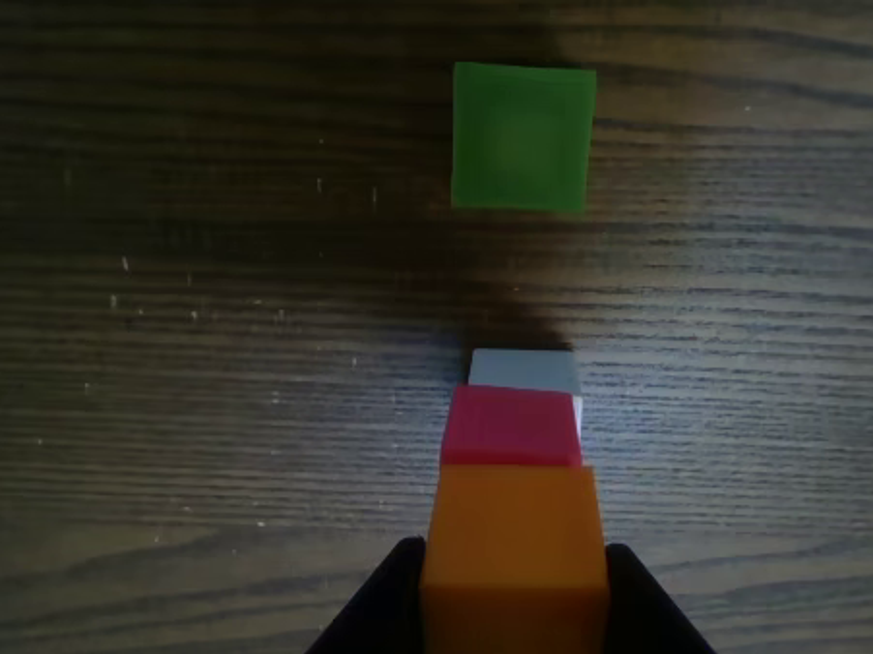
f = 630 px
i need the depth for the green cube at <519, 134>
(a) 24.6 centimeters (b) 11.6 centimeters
(b)
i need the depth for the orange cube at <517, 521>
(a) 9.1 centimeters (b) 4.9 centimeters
(a)
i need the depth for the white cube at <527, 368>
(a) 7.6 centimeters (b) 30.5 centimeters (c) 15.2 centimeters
(c)
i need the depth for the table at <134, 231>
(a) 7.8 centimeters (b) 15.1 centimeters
(b)
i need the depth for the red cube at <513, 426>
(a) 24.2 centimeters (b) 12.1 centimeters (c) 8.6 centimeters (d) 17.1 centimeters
(b)
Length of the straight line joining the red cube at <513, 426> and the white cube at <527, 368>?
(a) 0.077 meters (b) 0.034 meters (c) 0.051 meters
(b)
